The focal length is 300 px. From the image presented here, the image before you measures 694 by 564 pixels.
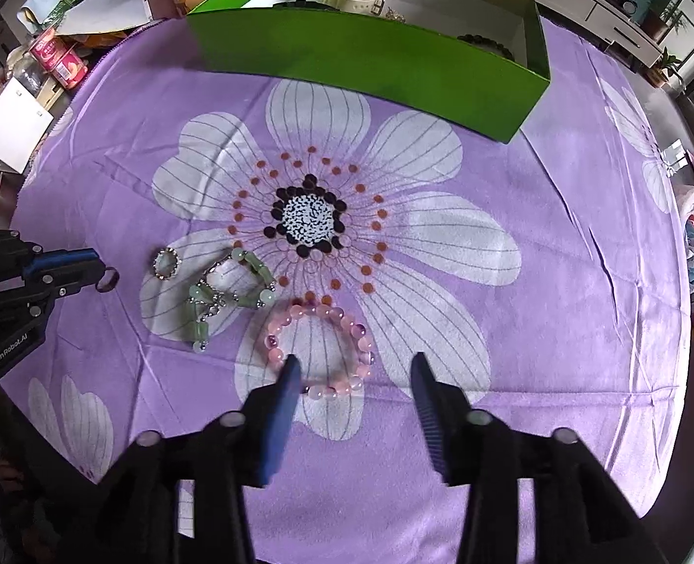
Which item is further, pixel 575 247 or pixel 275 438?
pixel 575 247

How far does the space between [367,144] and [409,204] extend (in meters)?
0.052

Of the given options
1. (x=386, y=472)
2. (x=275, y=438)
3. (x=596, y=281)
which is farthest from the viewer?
(x=596, y=281)

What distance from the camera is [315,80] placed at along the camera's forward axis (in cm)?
20.2

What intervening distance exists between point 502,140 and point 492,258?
0.316 ft

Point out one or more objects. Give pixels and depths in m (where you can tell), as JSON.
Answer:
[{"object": "small dark ring", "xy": [107, 279]}, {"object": "green bracelet", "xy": [224, 289]}, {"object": "green box", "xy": [362, 63], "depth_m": 0.171}, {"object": "pink bracelet", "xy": [320, 346]}]

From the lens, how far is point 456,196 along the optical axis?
183mm

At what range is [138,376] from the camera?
159 mm

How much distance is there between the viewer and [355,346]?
0.539 ft

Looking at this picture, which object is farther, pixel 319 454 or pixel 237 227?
pixel 237 227

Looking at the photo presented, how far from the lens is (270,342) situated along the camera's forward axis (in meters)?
0.165

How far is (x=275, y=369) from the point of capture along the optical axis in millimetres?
161

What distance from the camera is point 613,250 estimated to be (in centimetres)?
17.5

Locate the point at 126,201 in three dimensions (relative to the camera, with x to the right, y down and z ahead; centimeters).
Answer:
(-17.3, -6.3, 18.5)

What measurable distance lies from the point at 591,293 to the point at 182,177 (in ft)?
1.018

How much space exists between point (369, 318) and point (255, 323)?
0.065m

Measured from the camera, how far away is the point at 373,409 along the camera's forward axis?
0.156 metres

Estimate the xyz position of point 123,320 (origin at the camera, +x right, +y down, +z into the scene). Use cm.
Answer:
(-15.5, 2.6, 16.7)
